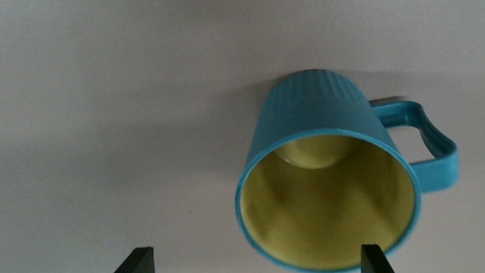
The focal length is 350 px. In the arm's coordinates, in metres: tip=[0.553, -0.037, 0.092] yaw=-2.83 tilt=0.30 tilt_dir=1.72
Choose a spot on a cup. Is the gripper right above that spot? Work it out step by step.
Cup: at (328, 186)
Where the gripper would land: (260, 232)
Offset right in the picture: about 0.039 m
Offset up in the picture: about -0.009 m, ignoring height (the point only appears above the landing spot because of the viewpoint)
Picture right, in the arm's axes = (cos(yaw), sin(yaw)) = (cos(-2.83), sin(-2.83)) = (-0.952, -0.307)
Picture up, in the arm's axes = (-sin(yaw), cos(yaw)) = (0.307, -0.952)
Move = offset right * picture right + offset up * picture up = 0.039 * (-0.952, -0.307) + (-0.009) * (0.307, -0.952) = (-0.040, -0.003) m
Goal = tip + move = (0.553, -0.037) + (-0.040, -0.003) = (0.513, -0.040) m
Distance to move = sqrt((-0.040)^2 + (-0.003)^2) = 0.040 m
Lined up (within 0.02 m)? 0.040 >= 0.02, so no
